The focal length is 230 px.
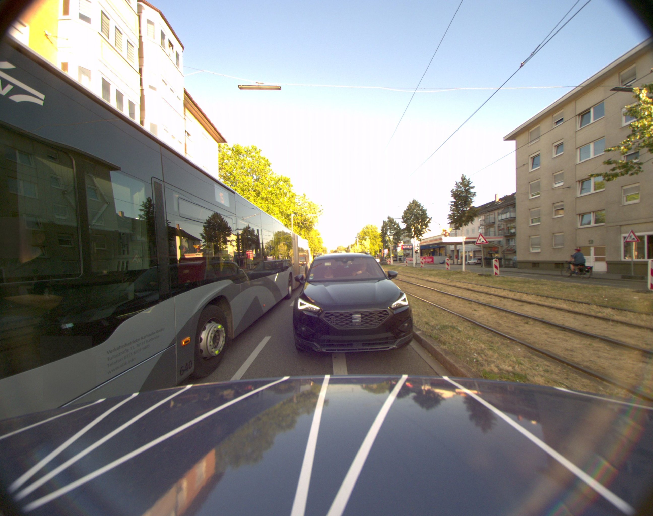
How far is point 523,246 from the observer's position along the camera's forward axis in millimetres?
23916

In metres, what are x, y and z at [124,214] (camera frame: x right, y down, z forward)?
(-1.67, -0.37, 1.88)

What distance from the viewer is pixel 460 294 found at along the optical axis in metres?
9.69

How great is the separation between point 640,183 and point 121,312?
86.2 ft

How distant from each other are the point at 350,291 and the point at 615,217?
2386 cm

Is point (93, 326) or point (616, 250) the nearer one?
point (93, 326)

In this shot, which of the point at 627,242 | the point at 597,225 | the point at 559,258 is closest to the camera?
the point at 627,242

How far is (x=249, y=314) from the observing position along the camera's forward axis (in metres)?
4.51

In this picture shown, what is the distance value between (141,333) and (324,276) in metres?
2.93

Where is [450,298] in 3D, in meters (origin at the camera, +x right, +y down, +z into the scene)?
(4.56, 1.41, 8.56)

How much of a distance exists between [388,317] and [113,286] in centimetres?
290

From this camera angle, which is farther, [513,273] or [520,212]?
[520,212]

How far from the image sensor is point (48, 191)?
4.51 feet

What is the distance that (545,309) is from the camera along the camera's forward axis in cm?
678

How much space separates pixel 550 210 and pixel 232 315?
28515 mm

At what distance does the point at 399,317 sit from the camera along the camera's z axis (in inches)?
125

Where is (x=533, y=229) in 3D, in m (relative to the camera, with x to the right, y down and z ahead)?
(20.45, -3.12, 22.76)

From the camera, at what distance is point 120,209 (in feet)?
6.26

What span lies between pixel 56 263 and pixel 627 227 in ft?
87.0

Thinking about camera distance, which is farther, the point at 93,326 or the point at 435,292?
the point at 435,292

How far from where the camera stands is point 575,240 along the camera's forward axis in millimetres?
19020

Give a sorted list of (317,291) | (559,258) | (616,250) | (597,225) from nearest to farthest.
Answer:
(317,291) < (616,250) < (597,225) < (559,258)

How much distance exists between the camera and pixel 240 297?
4.09 m
